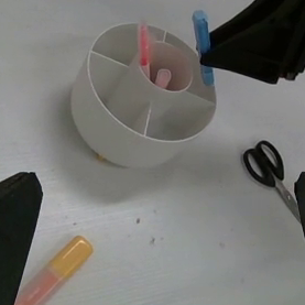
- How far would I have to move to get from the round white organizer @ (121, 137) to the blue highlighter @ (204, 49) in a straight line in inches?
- 4.7 in
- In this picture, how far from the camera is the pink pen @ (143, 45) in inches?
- 16.1 in
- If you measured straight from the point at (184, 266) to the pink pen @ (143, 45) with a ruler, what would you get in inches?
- 9.6 in
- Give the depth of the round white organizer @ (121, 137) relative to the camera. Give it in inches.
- 16.8 in
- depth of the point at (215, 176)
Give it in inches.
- 21.7 in
